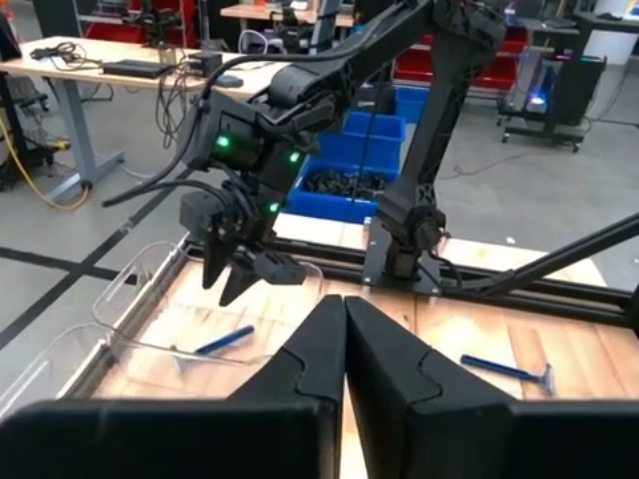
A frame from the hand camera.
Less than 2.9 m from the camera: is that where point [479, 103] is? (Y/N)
N

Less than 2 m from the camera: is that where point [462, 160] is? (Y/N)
N

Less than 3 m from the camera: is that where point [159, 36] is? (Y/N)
Y

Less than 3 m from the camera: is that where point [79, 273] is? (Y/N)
Y

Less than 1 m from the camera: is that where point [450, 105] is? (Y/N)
Y

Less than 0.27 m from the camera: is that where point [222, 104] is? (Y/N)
N

